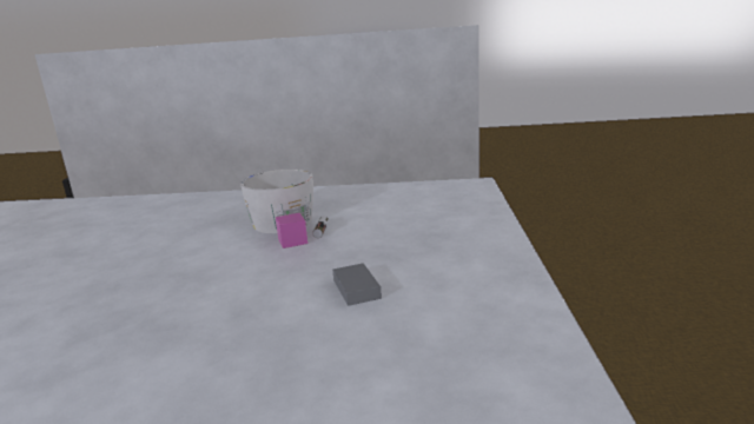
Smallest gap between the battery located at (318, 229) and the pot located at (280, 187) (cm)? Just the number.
1.7
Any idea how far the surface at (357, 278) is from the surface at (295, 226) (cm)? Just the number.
16.1
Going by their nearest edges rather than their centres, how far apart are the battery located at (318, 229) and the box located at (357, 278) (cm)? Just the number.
13.1
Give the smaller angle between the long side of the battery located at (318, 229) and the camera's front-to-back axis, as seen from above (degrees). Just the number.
6
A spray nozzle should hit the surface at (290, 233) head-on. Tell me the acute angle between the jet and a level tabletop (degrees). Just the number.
0
